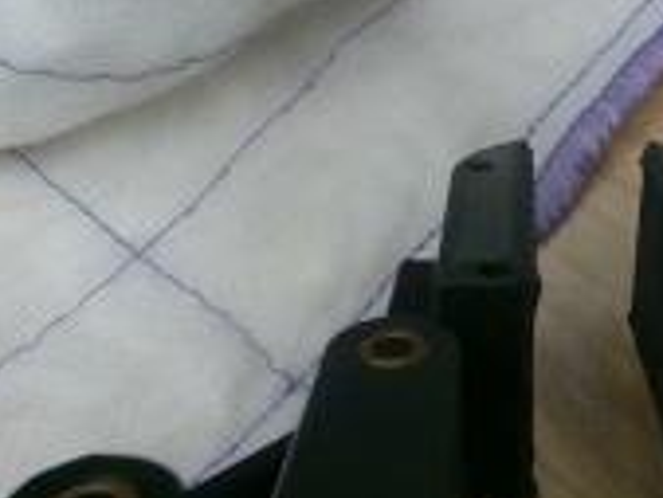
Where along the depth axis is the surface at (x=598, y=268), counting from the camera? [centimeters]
12.0 centimeters
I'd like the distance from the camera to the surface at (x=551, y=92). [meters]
0.134 meters
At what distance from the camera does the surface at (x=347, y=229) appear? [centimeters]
12.9 centimeters
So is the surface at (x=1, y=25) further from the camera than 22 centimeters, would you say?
no
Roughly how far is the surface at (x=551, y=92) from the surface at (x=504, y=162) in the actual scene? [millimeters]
47 millimeters
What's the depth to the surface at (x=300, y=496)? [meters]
0.059 meters
